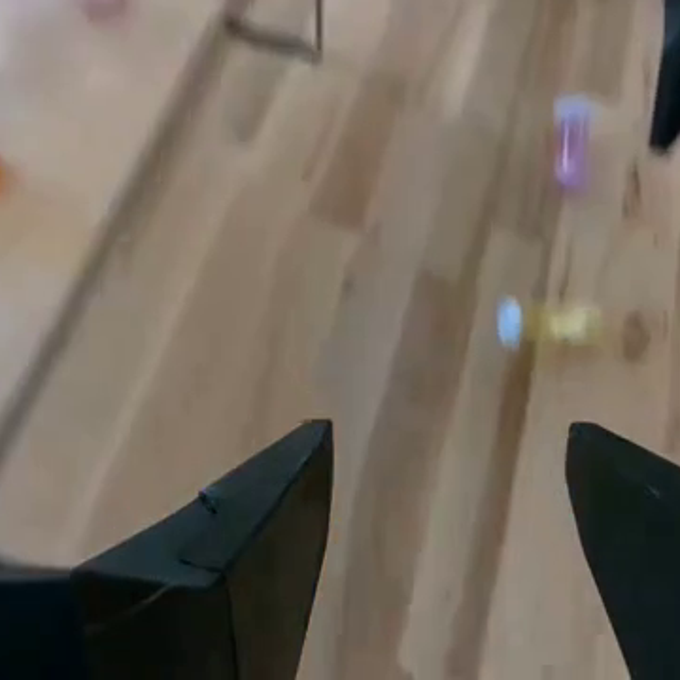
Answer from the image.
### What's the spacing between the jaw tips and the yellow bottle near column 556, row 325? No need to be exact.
About 31 centimetres from the yellow bottle near column 556, row 325.

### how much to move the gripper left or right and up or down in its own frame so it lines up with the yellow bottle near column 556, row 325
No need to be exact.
It's 9 centimetres to the right and 7 centimetres down.

